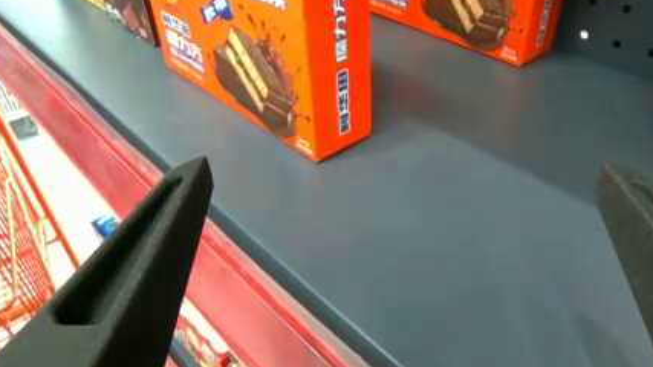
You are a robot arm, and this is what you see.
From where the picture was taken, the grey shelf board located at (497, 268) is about 225mm away.
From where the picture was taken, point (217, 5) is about 286mm away.
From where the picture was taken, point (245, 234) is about 247mm away.
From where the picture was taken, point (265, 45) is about 267mm away.
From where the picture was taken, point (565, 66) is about 375mm away.
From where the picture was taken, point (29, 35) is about 434mm away.
